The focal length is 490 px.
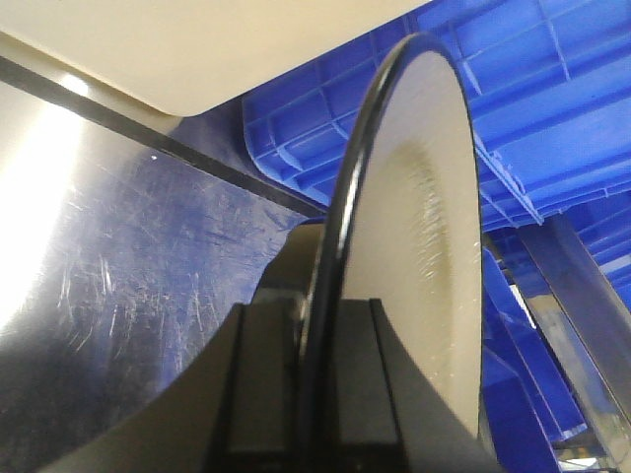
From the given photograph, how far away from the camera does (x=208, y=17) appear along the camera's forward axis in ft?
0.816

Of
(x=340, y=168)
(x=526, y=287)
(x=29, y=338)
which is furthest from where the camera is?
(x=526, y=287)

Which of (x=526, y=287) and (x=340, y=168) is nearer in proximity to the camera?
(x=340, y=168)

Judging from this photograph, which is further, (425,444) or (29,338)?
(29,338)

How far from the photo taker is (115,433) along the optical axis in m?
0.068

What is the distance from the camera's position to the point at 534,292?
2.379 ft

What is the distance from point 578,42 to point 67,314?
0.337 m

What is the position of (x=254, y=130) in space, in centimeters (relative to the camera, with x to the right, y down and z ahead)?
(-4.2, -7.1, 39.3)

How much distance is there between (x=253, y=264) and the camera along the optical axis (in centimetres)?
36.9

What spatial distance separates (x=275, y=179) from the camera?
411 millimetres

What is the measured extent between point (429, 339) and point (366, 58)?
21.2 centimetres

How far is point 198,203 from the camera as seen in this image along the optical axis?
13.27 inches

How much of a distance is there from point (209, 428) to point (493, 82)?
1.064 ft

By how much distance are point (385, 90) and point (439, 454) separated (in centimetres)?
7.3

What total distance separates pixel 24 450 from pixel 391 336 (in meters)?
0.189

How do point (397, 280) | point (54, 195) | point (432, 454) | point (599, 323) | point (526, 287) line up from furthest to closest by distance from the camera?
point (526, 287) > point (599, 323) > point (54, 195) > point (397, 280) > point (432, 454)

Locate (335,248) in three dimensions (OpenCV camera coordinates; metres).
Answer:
(0.006, 0.006, 0.092)

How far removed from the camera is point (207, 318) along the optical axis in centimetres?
31.1

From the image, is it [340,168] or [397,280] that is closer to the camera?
[340,168]

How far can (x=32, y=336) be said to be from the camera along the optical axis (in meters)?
0.220

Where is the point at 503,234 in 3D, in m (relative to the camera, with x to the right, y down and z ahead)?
(0.298, 0.026, 0.734)

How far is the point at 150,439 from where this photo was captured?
0.066 m
